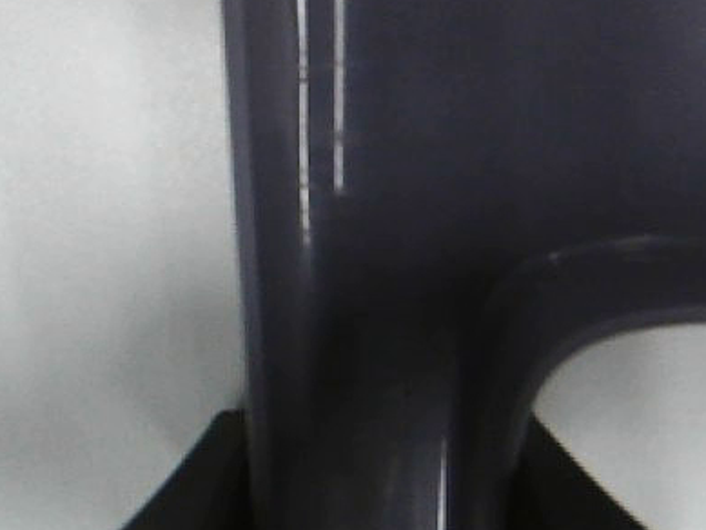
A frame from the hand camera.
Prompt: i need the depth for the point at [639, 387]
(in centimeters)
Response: 12.7 cm

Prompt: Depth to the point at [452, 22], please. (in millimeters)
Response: 108 mm

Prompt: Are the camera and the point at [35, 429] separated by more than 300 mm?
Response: no

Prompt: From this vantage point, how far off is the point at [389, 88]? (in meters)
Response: 0.110 m

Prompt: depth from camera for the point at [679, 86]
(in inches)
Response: 4.4 in

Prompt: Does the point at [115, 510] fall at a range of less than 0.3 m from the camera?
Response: yes

